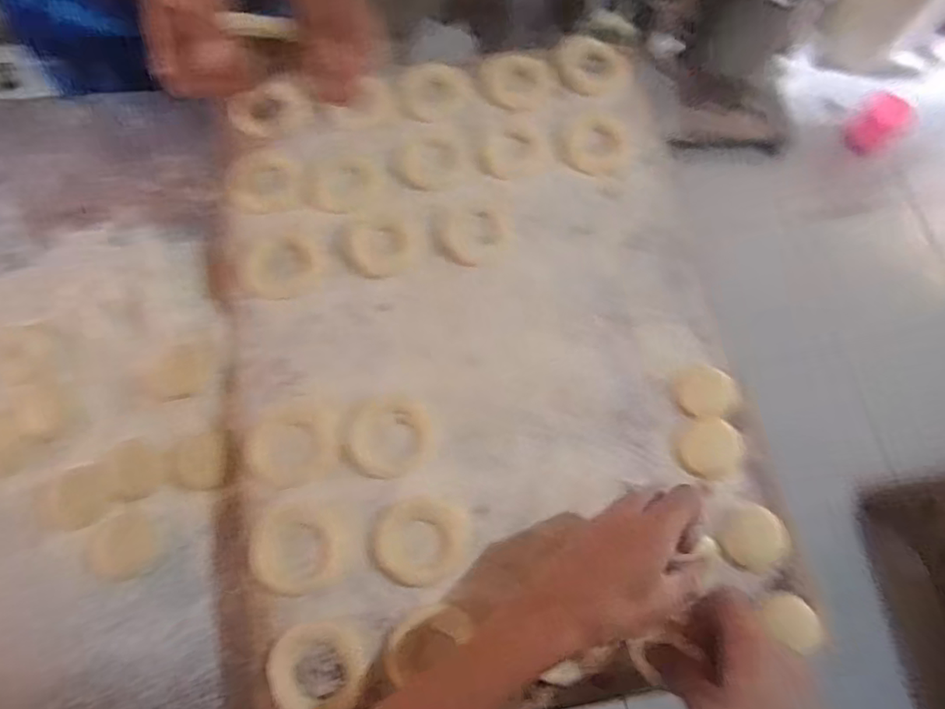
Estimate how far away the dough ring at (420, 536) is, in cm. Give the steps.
Endpoints: (370, 542), (471, 542)
True span: about 7.7 cm
Span in pixels = 471 - 370 = 101 px
Focal length: about 620 px
Depth = focal length * true span / span in pixels = 620 * 7.7 / 101 = 47.3 cm
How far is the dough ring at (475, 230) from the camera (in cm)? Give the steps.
Endpoints: (434, 234), (508, 234)
True span: about 6.6 cm
Span in pixels = 508 - 434 = 74 px
Depth = focal length * true span / span in pixels = 620 * 6.6 / 74 = 55.3 cm
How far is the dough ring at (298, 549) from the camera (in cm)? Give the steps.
Endpoints: (248, 546), (349, 546)
True span: about 7.5 cm
Span in pixels = 349 - 248 = 101 px
Depth = focal length * true span / span in pixels = 620 * 7.5 / 101 = 46.0 cm
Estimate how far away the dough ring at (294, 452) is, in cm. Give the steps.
Endpoints: (242, 448), (334, 448)
True span: about 7.2 cm
Span in pixels = 334 - 242 = 92 px
Depth = focal length * true span / span in pixels = 620 * 7.2 / 92 = 48.5 cm
